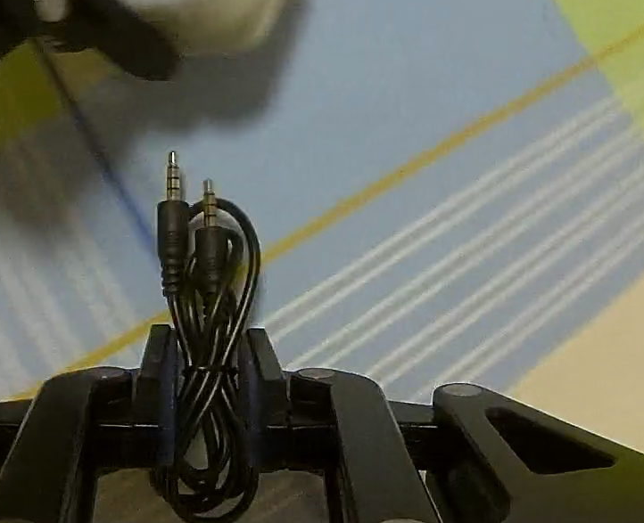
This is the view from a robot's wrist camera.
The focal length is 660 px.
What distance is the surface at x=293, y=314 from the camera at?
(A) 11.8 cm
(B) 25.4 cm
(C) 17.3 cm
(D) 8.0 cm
C
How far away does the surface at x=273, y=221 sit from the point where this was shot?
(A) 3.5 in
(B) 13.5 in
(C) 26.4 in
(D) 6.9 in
D
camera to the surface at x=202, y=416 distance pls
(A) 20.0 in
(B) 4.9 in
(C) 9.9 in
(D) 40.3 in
B
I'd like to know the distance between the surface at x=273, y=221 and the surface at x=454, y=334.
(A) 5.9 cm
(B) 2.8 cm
A
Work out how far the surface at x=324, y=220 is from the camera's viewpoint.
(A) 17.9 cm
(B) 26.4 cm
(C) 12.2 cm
A
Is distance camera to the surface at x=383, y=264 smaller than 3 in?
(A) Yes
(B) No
B
